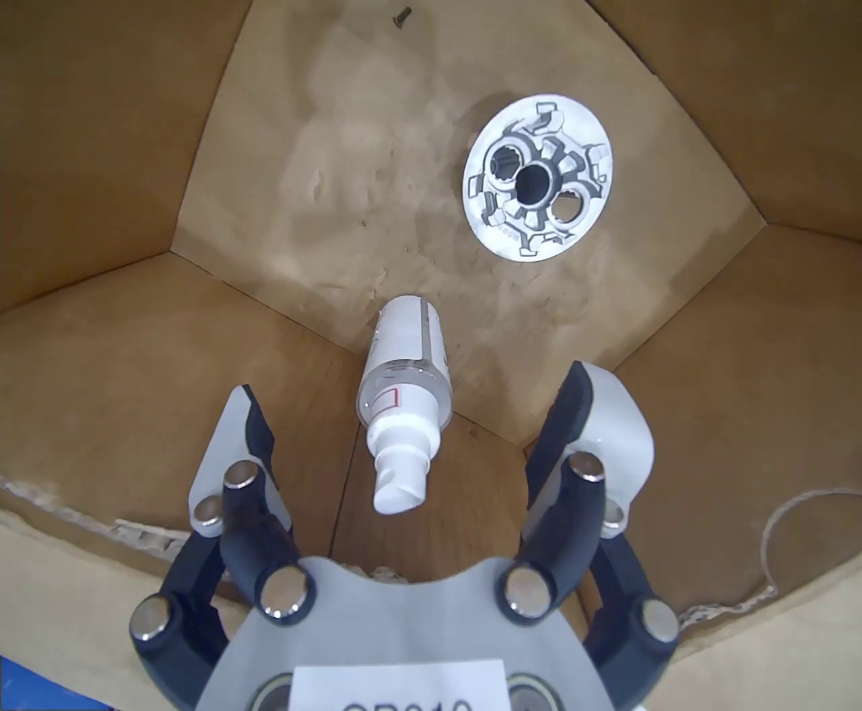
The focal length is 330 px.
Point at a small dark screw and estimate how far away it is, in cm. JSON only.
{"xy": [405, 13], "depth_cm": 14.0}
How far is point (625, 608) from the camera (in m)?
0.068
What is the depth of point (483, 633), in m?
0.053
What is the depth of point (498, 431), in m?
0.259
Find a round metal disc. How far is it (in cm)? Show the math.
Location: (538, 177)
Edge pixels: (492, 251), (582, 105)
Size in the image = √((582 − 492)² + (251 − 105)²) = 172 px
True size ≈ 8.1 cm
Depth = focal length × true size / size in the image = 330 × 8.1 / 172 = 15.5 cm
